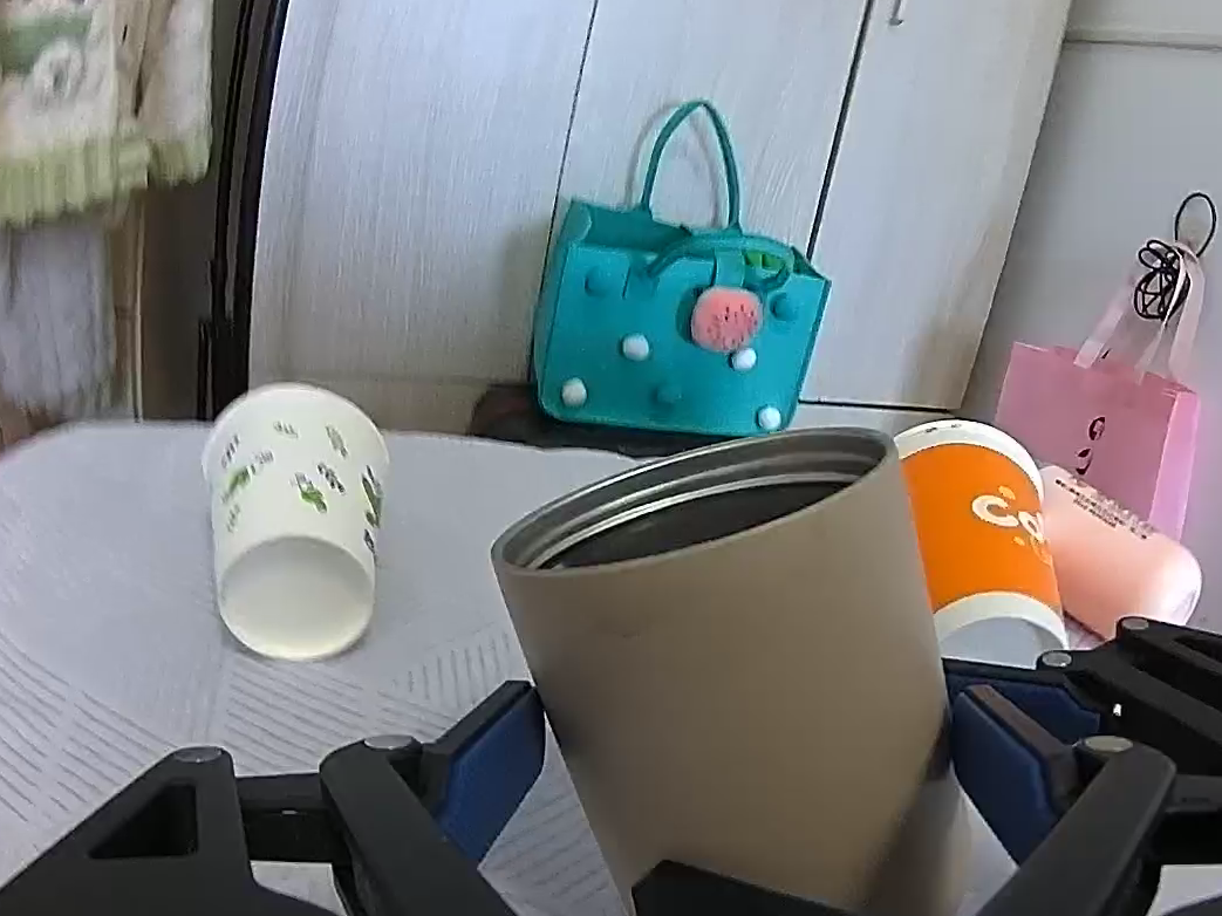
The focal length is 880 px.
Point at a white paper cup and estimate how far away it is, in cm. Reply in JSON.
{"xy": [300, 523], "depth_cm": 24.4}
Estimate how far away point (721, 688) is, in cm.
12.3
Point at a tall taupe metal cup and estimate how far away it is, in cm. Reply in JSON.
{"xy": [731, 640], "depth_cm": 12.2}
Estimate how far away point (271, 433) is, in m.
0.27
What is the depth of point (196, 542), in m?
0.30
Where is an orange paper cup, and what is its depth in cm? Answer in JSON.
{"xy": [983, 534], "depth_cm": 33.2}
